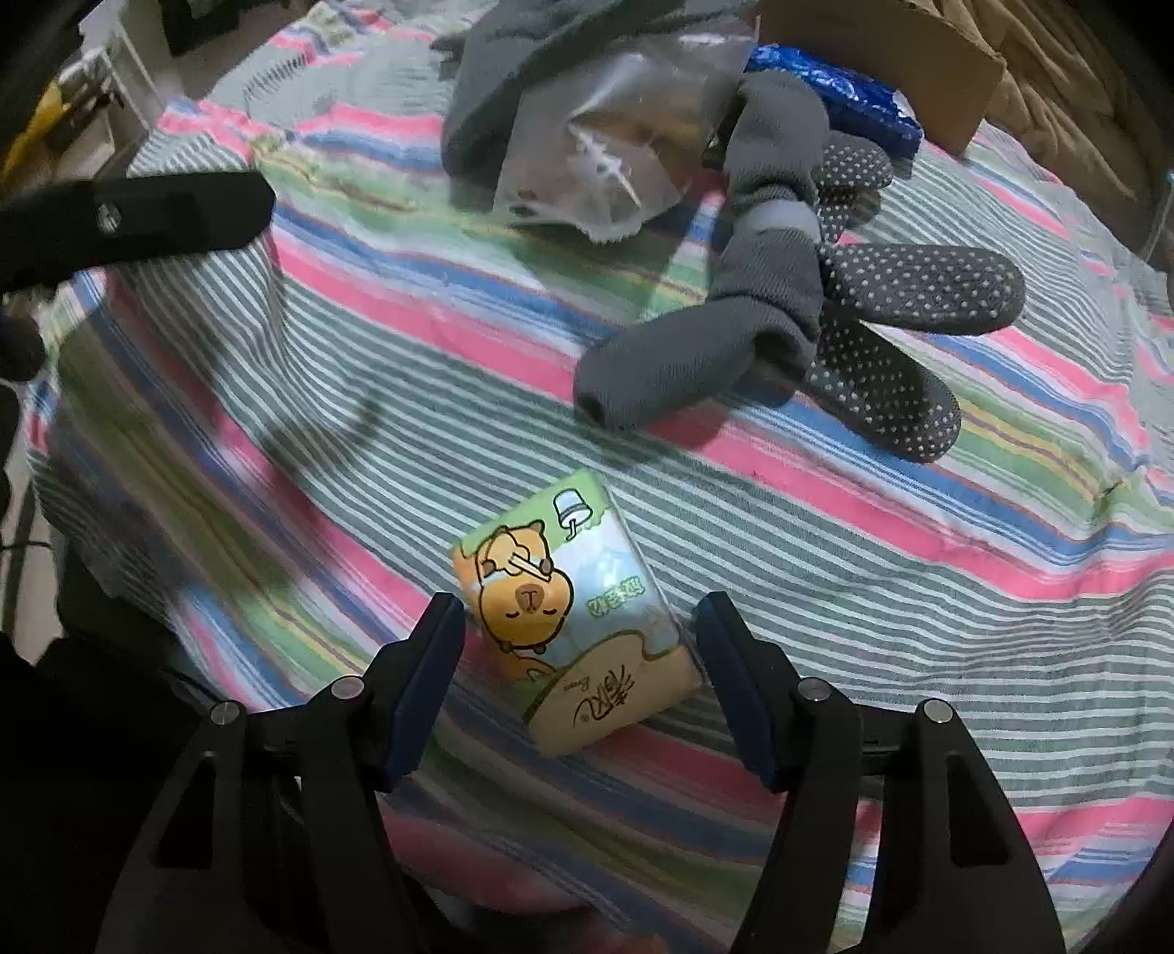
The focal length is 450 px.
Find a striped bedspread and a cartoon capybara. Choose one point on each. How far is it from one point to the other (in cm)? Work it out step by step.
Striped bedspread: at (916, 557), depth ≈ 9.9 cm
Cartoon capybara: at (524, 602), depth ≈ 10.6 cm
Offset in the image plane ≈ 10.7 cm
Depth offset = 10.6 - 9.9 = 0.7 cm
Straight-line distance = sqrt(offset in the image plane^2 + depth offset^2) = sqrt(10.7^2 + 0.7^2) = 10.7 cm
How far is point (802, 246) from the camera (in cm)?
9.0
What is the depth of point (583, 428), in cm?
11.8
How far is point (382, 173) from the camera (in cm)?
14.0
